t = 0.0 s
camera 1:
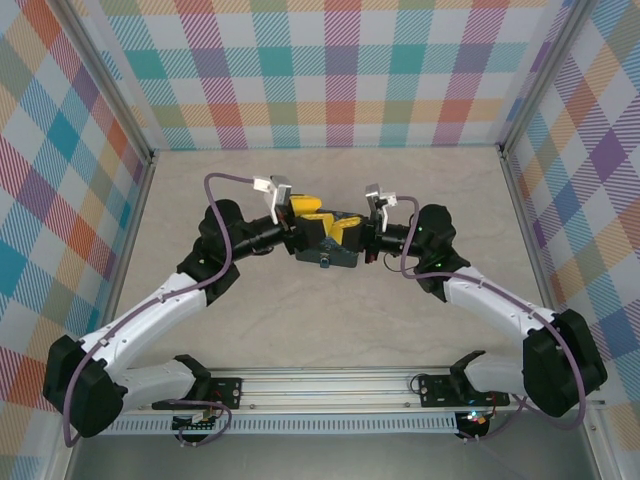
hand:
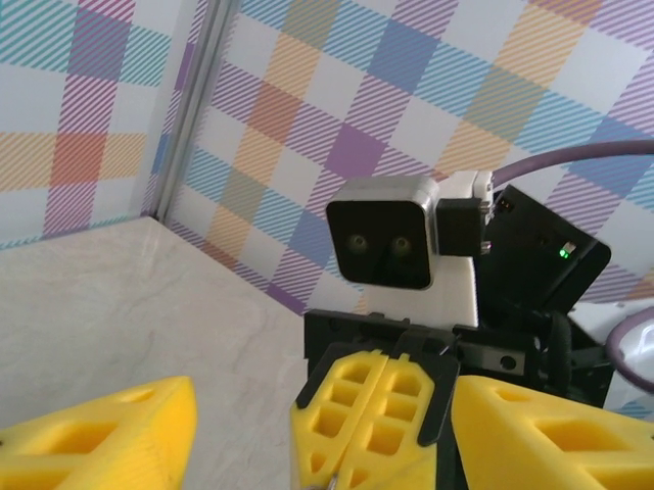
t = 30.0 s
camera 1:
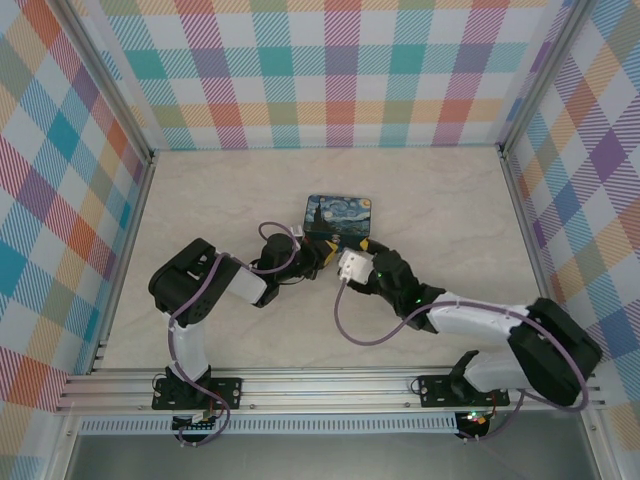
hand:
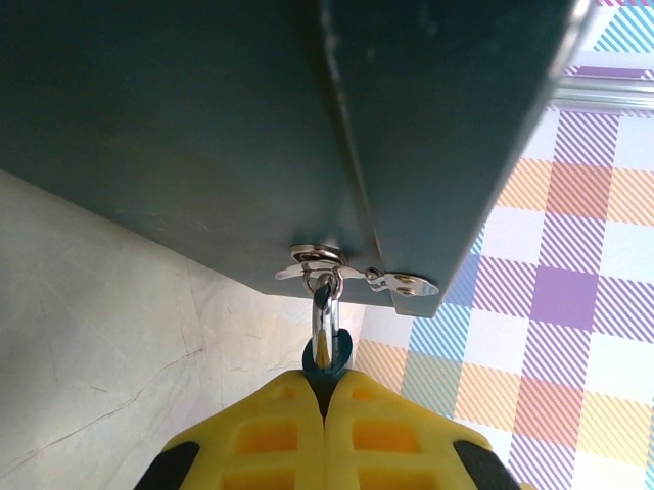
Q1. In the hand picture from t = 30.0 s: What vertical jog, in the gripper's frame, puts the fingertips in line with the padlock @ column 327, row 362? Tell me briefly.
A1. Looks like 1.1 centimeters up.

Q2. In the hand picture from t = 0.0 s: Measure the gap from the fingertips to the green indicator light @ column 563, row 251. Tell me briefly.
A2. About 17.5 centimeters.

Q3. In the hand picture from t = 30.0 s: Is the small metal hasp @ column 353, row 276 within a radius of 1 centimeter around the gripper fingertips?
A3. No

